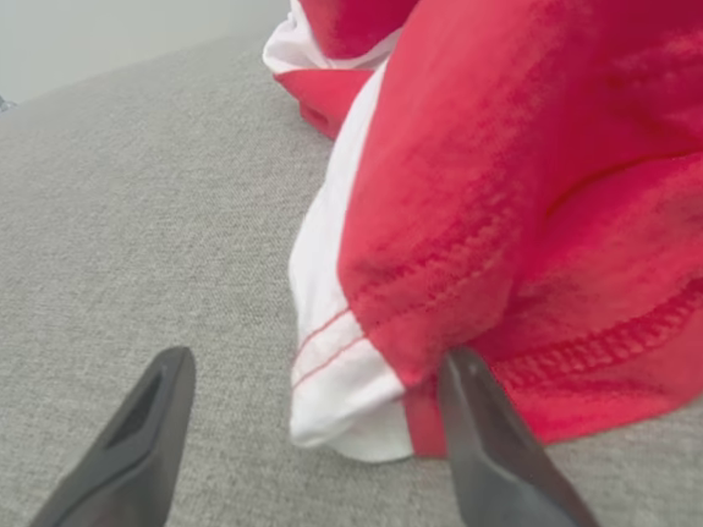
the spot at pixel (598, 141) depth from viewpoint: 9.3 cm
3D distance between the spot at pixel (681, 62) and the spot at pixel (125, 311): 14.0 cm
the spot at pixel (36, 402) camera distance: 15.3 cm
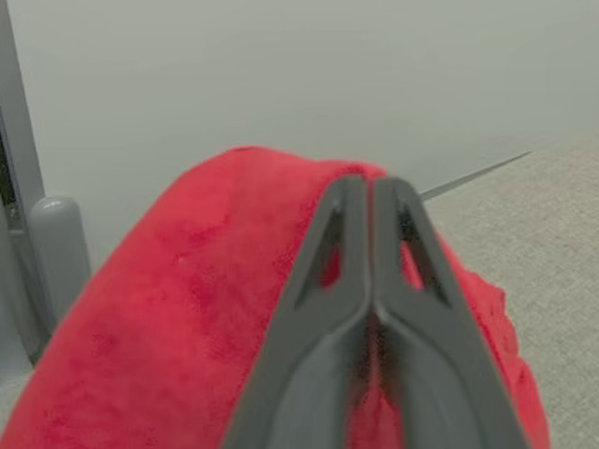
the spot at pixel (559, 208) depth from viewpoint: 41.6 cm
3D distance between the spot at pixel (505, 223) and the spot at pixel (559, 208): 4.2 cm
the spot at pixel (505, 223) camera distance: 40.4 cm
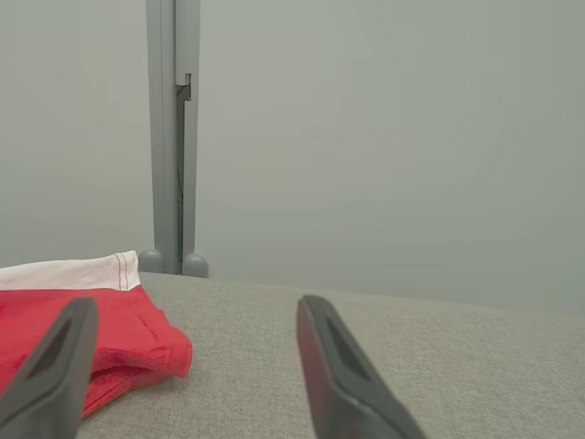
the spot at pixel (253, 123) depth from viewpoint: 67.1 cm
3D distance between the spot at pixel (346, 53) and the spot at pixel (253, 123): 13.9 cm
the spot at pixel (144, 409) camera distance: 24.8 cm
